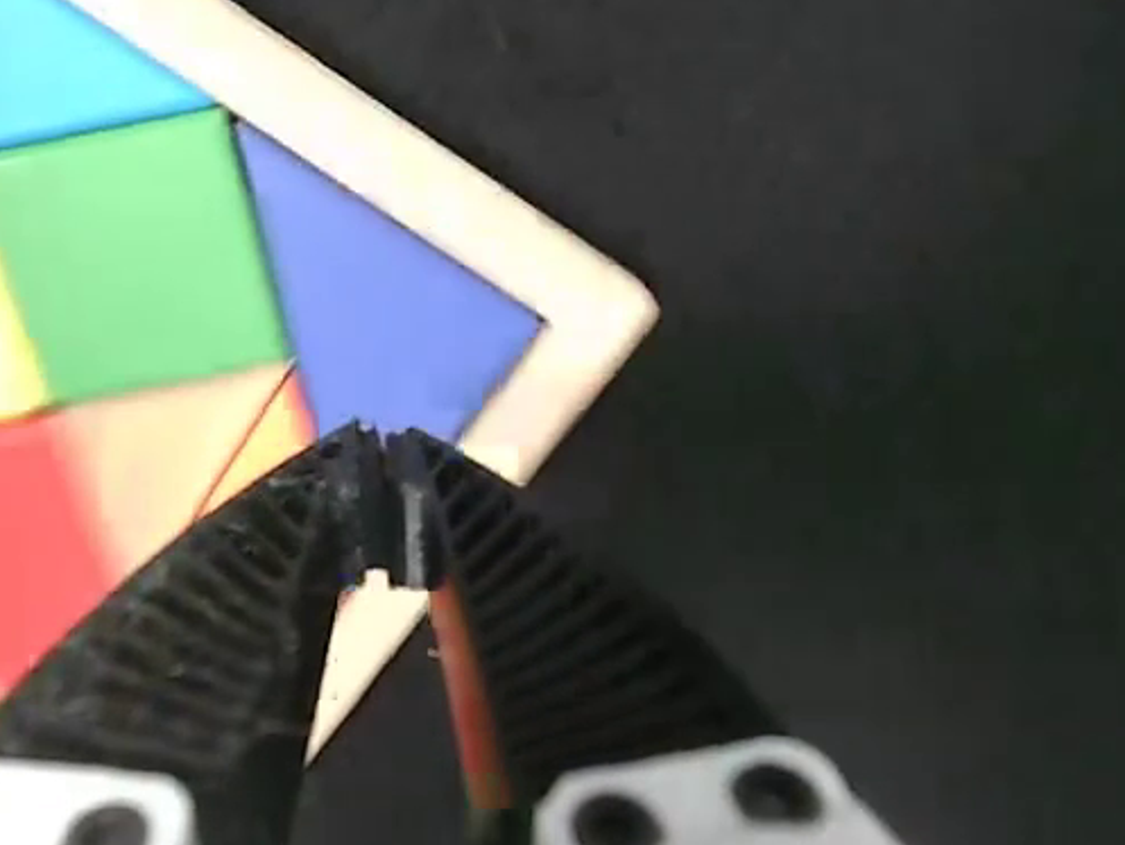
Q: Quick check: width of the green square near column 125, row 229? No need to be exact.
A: 4 centimeters.
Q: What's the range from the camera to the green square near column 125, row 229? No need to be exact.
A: 14 centimeters.
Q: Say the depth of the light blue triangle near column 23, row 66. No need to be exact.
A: 14 centimeters.
